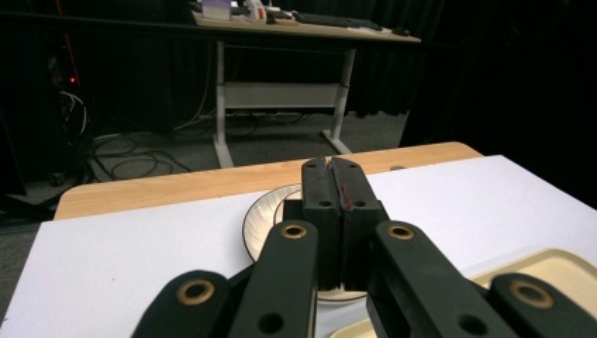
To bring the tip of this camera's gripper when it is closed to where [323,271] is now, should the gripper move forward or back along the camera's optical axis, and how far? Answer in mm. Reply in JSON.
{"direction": "back", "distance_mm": 31}

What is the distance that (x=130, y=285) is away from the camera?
30.1cm

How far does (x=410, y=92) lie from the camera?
2.550 metres

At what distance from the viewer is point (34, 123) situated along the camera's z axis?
3.985 feet

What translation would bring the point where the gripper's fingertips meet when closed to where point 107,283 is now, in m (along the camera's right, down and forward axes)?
(-0.198, 0.105, 0.185)

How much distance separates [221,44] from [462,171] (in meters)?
1.291

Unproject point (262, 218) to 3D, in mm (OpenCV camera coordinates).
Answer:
(-45, 61, 378)

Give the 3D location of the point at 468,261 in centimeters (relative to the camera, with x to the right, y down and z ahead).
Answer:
(21.3, 11.6, 38.3)

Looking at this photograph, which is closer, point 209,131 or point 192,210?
point 192,210

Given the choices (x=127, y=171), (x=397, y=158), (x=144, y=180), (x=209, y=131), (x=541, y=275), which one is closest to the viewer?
(x=541, y=275)

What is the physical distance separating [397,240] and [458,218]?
442mm

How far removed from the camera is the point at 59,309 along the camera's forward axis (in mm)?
273

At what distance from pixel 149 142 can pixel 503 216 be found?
176.2 cm

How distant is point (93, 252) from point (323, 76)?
65.60 inches

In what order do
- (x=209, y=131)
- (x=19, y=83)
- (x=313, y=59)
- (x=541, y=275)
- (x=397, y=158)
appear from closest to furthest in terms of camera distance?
(x=541, y=275), (x=397, y=158), (x=19, y=83), (x=313, y=59), (x=209, y=131)

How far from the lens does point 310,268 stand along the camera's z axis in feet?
0.197

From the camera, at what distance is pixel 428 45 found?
1281 mm

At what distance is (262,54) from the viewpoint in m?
1.624

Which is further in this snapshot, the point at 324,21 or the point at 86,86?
the point at 86,86

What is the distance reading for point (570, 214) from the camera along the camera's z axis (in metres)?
0.497

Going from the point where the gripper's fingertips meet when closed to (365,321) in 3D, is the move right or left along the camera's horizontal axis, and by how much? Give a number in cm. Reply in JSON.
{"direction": "right", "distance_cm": 5.2}

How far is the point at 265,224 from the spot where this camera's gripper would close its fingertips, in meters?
0.274

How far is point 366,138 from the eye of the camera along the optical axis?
219.2 centimetres

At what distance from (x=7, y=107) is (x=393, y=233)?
157.1cm

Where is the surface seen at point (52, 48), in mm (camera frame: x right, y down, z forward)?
(-1144, -562, 1410)

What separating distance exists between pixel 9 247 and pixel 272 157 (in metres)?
1.177

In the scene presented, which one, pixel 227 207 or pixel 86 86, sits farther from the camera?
pixel 86 86
